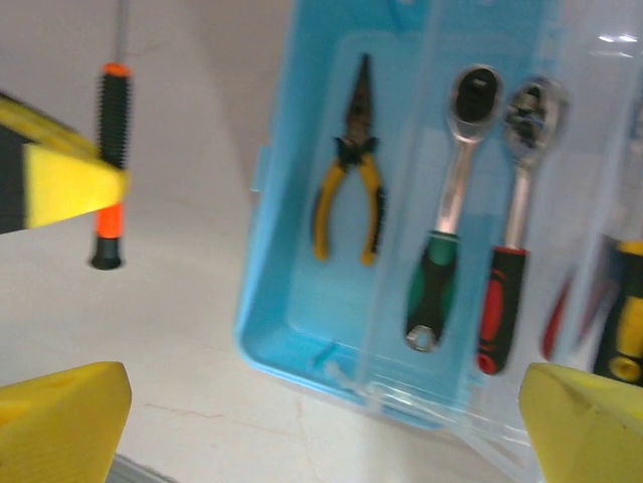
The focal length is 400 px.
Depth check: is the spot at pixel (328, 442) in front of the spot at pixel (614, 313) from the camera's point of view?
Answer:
No
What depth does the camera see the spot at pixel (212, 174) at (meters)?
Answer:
Approximately 0.36 metres
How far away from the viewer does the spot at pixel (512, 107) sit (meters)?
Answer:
Approximately 0.19 metres
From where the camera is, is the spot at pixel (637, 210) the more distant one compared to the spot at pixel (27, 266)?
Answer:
No
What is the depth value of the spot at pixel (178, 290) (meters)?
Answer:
Approximately 0.38 metres
